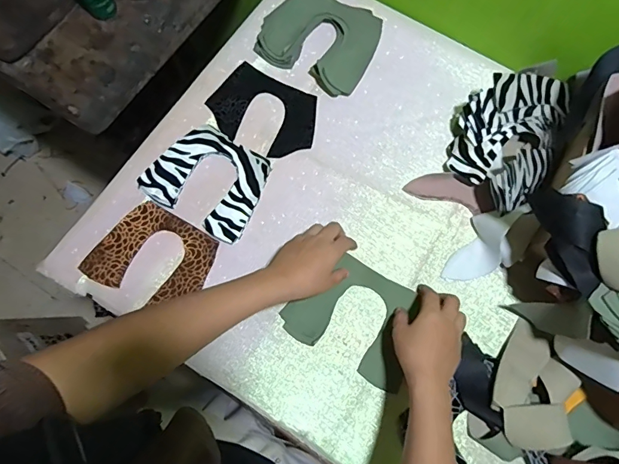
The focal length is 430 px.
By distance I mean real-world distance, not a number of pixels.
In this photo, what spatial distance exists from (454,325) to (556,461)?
19.6 centimetres

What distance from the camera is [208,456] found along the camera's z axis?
35.6cm

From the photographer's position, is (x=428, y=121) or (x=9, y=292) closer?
(x=428, y=121)

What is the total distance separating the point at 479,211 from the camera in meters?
0.582

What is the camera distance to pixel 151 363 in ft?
1.239

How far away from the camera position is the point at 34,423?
26.9 centimetres

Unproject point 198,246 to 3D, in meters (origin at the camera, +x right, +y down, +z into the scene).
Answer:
(-0.149, 0.020, 0.581)

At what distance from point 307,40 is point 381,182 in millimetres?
241

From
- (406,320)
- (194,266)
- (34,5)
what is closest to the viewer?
(406,320)

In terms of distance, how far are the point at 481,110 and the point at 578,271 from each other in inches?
9.82

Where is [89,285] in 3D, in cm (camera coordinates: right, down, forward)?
(-28.7, 7.0, 56.4)

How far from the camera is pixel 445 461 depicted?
1.285 feet

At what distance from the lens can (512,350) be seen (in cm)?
51.6

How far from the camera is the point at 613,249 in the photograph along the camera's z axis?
408 mm

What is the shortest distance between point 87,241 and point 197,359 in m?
0.214

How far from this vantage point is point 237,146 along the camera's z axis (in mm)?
612

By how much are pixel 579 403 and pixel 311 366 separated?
0.325m

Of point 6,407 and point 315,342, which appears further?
point 315,342

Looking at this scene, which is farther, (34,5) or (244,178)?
(34,5)

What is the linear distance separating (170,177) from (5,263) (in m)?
1.106

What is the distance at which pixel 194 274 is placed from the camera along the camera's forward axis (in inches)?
22.49

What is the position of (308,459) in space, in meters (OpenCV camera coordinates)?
(-0.001, 0.295, 0.557)

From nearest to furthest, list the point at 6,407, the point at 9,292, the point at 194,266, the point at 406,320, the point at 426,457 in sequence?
the point at 6,407, the point at 426,457, the point at 406,320, the point at 194,266, the point at 9,292
